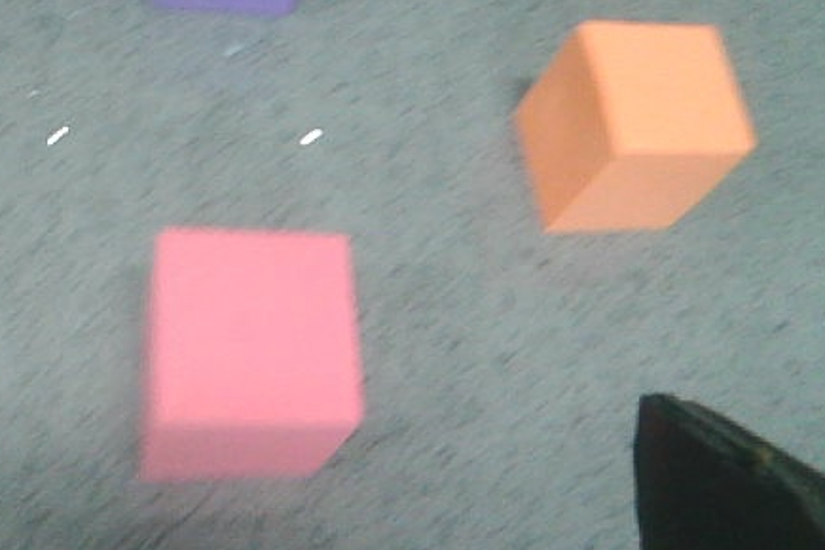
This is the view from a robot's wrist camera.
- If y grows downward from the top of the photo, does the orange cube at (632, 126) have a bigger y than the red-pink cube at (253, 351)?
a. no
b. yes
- a
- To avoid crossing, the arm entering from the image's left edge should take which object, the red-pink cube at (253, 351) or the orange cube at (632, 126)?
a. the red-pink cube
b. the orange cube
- a
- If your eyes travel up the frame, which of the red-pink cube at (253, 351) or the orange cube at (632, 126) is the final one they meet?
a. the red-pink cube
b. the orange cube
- b
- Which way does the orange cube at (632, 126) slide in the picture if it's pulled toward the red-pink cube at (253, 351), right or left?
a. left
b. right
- a
